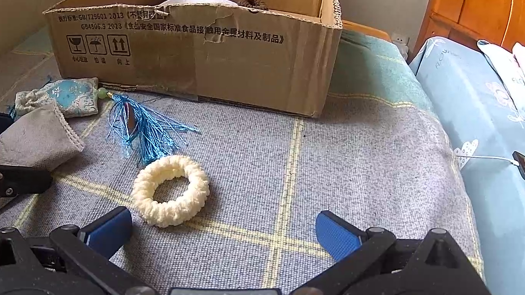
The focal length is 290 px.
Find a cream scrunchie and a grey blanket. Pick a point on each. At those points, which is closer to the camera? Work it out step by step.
Cream scrunchie: pixel (175, 211), depth: about 14.3 cm
Grey blanket: pixel (377, 160), depth: about 18.4 cm
Depths: 14.3 < 18.4
Answer: cream scrunchie
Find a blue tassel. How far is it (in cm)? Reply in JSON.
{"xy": [154, 127], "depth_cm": 20.0}
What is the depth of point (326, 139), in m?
0.201
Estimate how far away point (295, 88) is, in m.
0.193
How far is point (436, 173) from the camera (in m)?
0.167
